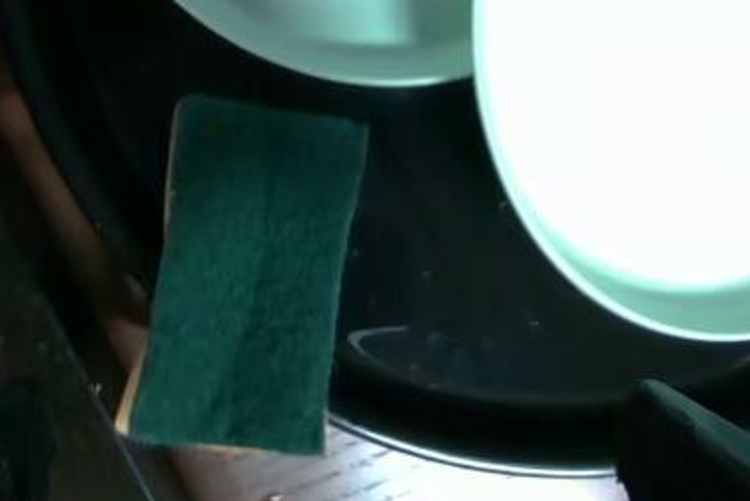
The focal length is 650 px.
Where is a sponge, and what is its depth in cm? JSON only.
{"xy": [232, 376], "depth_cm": 16.1}
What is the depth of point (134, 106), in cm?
20.5
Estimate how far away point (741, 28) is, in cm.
20.0
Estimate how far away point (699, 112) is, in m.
0.20
